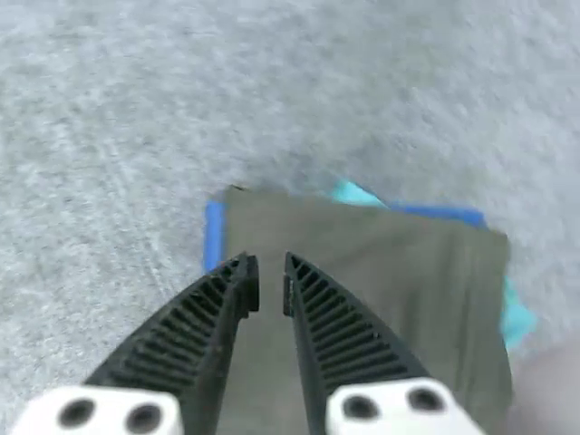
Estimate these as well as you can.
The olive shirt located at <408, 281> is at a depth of two hundred fifty-eight millimetres.
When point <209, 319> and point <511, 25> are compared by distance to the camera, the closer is point <209, 319>.
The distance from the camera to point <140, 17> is two hundred sixty-five millimetres.
